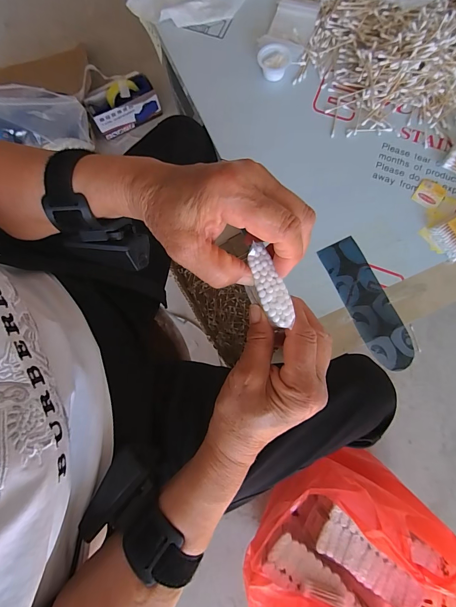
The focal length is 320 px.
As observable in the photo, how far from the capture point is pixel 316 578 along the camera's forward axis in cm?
56.6

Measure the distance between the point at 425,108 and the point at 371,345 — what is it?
0.39m

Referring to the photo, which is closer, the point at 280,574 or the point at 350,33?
the point at 350,33

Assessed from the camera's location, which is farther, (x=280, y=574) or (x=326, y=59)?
(x=280, y=574)

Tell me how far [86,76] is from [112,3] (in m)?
0.38

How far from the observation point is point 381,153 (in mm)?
470

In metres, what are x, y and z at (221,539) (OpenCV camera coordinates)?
(-0.011, 0.563, 0.792)

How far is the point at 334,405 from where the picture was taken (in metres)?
0.37

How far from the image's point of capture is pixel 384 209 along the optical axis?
0.46 metres

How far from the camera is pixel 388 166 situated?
0.47m

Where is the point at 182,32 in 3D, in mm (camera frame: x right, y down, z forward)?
(-79, -482, 538)

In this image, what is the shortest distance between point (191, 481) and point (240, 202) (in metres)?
0.20

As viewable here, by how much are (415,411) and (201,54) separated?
95.9 cm

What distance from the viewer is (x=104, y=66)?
1.07 m

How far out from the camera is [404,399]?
84.2 centimetres

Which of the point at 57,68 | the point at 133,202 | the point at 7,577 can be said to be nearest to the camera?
the point at 7,577

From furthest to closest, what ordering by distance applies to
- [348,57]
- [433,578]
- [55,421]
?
[348,57] > [433,578] > [55,421]

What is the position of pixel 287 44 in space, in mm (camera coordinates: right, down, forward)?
(100, -432, 495)

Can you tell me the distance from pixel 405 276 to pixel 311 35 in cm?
44.0

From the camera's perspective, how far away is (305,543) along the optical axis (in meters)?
0.60

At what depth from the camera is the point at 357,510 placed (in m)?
0.50

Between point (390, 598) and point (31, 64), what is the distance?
1.77 meters

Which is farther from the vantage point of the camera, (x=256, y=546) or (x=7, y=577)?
(x=256, y=546)
